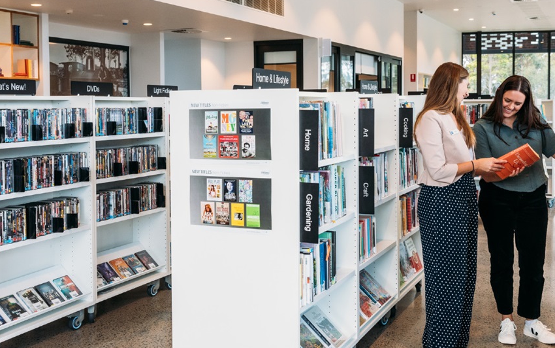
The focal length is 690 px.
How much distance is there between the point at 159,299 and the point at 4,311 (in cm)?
155

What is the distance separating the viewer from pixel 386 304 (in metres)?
4.65

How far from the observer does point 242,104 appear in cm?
326

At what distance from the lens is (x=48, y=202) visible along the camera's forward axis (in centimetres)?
456

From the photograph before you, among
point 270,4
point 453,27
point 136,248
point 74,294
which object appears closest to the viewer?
point 74,294

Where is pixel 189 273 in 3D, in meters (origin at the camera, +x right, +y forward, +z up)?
(-0.44, 3.45, -0.49)

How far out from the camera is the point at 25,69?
9546mm

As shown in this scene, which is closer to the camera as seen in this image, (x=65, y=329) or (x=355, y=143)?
(x=355, y=143)

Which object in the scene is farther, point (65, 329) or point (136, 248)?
point (136, 248)

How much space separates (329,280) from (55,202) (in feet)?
6.65

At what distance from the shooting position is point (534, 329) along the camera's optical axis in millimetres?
4481

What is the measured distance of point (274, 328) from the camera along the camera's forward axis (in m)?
3.26

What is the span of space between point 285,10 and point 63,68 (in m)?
3.59

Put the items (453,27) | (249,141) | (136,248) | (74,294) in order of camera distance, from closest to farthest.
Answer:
(249,141)
(74,294)
(136,248)
(453,27)

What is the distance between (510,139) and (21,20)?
7.53 metres

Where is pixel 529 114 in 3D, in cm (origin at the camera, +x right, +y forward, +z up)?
(151, 419, 35)

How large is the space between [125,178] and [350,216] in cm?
205

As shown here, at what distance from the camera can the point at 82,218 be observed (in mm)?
4891

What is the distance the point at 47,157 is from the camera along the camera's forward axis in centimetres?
452

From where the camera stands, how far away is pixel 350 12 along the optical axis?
13.5 meters

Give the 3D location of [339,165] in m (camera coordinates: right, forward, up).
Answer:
(0.35, 3.89, 0.05)

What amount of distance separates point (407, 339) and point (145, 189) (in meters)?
2.33
